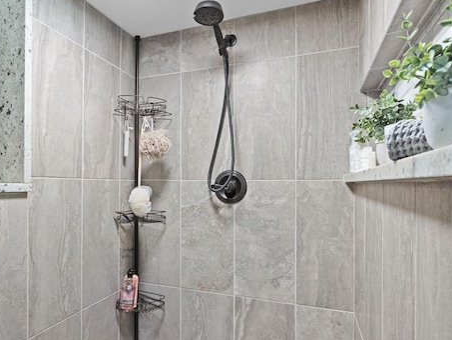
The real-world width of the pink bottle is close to 0.1 metres.
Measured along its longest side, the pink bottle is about 0.2 metres.
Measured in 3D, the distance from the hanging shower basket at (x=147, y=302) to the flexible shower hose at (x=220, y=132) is 1.0 metres.
